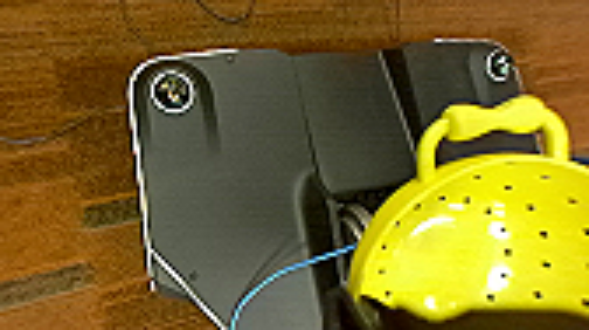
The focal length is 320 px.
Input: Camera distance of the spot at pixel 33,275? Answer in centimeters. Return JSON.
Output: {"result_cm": 58.4}
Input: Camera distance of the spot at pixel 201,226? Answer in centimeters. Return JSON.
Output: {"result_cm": 39.9}
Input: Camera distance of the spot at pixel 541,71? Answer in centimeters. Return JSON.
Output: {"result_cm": 98.1}
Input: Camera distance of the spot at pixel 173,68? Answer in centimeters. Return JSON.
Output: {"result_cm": 41.5}
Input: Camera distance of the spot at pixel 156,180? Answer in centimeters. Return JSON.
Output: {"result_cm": 39.8}
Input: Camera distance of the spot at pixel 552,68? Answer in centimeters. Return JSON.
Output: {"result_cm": 99.2}
